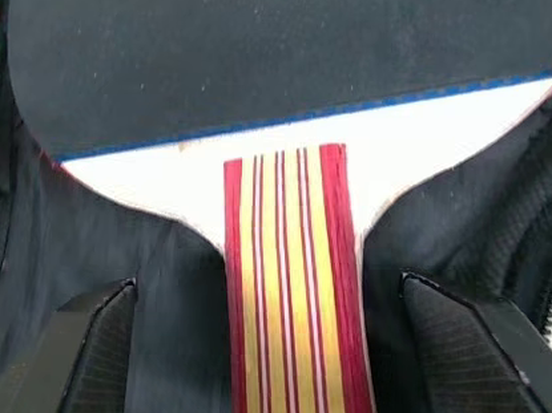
The 3D distance between the surface at (x=538, y=65) and the surface at (x=240, y=124) comes to 61mm.
Between the surface at (x=109, y=157) and the surface at (x=250, y=381), the nearer to the camera turns out to be the surface at (x=250, y=381).
The surface at (x=504, y=380) lies at roughly 71mm from the camera.
The surface at (x=359, y=375) sits 91mm from the camera.
The surface at (x=240, y=124) is at a depth of 121mm.
Relative to the camera, the surface at (x=538, y=65) sits at a depth of 112mm.
Relative to the camera, the surface at (x=526, y=29) sits at a depth of 115mm.
